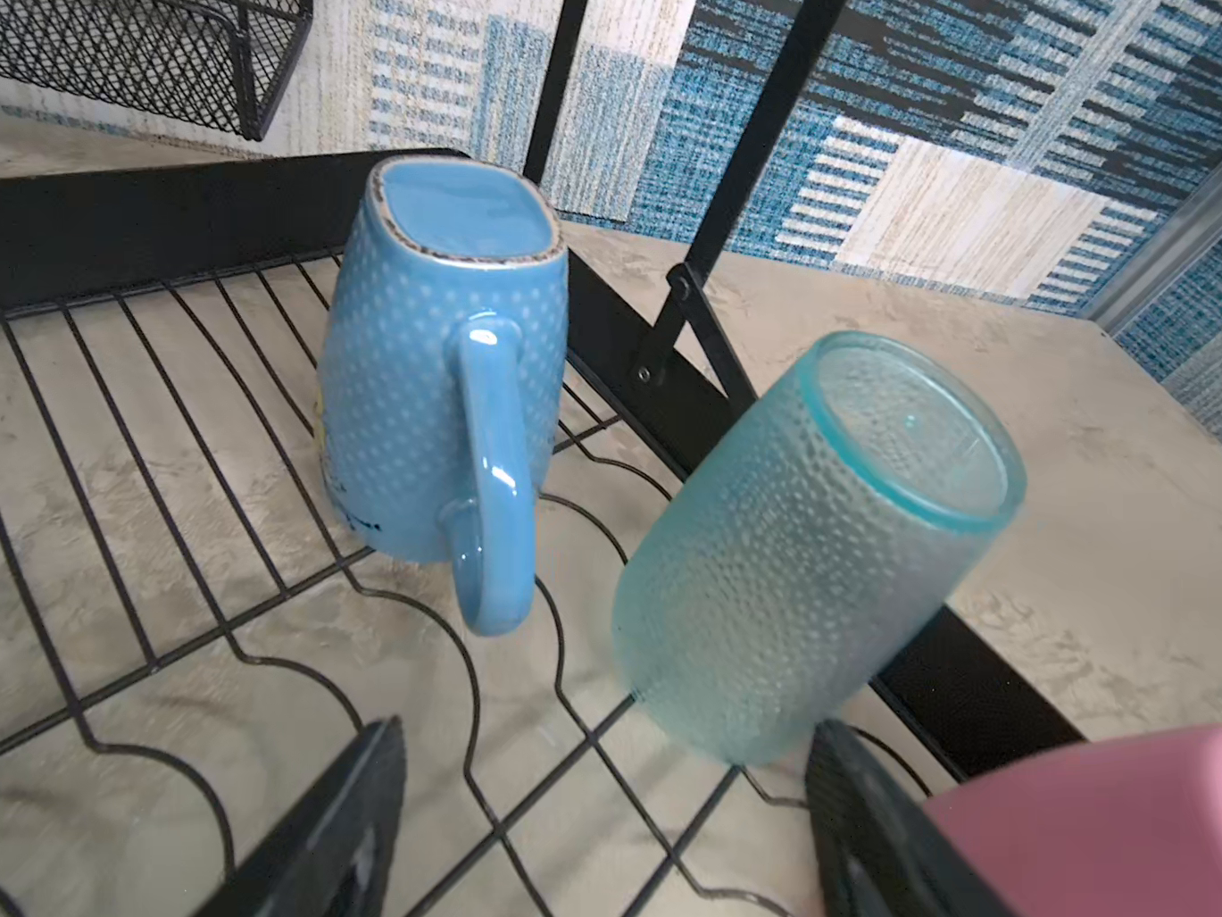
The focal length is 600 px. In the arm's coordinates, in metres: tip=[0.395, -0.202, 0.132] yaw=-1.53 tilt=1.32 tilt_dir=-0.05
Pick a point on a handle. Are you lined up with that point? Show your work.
Handle: pixel (491, 523)
Where the gripper would land if it went straight down: (495, 902)
Gap right in the image ≈ -0.022 m
Gap up in the image ≈ 0.060 m
Image right, in the arm's axes = (cos(yaw), sin(yaw)) = (cos(-1.53), sin(-1.53)) = (0.041, -0.999)
Image up, in the arm's axes = (-sin(yaw), cos(yaw)) = (0.999, 0.041)
Move = gap right × image right + gap up × image up = -0.022 × (0.041, -0.999) + 0.060 × (0.999, 0.041) = (0.059, 0.024) m
New position = tip + move = (0.395, -0.202) + (0.059, 0.024) = (0.454, -0.178) m
Distance to move = √(0.059² + 0.024²) = 0.064 m
Lined up (within 0.02 m)? 0.064 ≥ 0.02, so no
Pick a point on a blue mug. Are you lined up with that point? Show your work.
Blue mug: pixel (444, 352)
Where the gripper would land if it went straight down: (495, 902)
Gap right in the image ≈ -0.042 m
Gap up in the image ≈ 0.087 m
Image right, in the arm's axes = (cos(yaw), sin(yaw)) = (cos(-1.53), sin(-1.53)) = (0.041, -0.999)
Image up, in the arm's axes = (-sin(yaw), cos(yaw)) = (0.999, 0.041)
Move = gap right × image right + gap up × image up = -0.042 × (0.041, -0.999) + 0.087 × (0.999, 0.041) = (0.085, 0.046) m
New position = tip + move = (0.395, -0.202) + (0.085, 0.046) = (0.480, -0.156) m
Distance to move = √(0.085² + 0.046²) = 0.097 m
Lined up (within 0.02 m)? 0.097 ≥ 0.02, so no
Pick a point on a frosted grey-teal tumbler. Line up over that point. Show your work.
Frosted grey-teal tumbler: pixel (812, 546)
Where the gripper would land if it went straight down: (495, 902)
Gap right in the image ≈ 0.050 m
Gap up in the image ≈ 0.047 m
Image right, in the arm's axes = (cos(yaw), sin(yaw)) = (cos(-1.53), sin(-1.53)) = (0.041, -0.999)
Image up, in the arm's axes = (-sin(yaw), cos(yaw)) = (0.999, 0.041)
Move = gap right × image right + gap up × image up = 0.050 × (0.041, -0.999) + 0.047 × (0.999, 0.041) = (0.049, -0.048) m
New position = tip + move = (0.395, -0.202) + (0.049, -0.048) = (0.444, -0.250) m
Distance to move = √(0.049² + (-0.048)²) = 0.069 m
Lined up to begin with (within 0.02 m)? 0.069 ≥ 0.02, so no
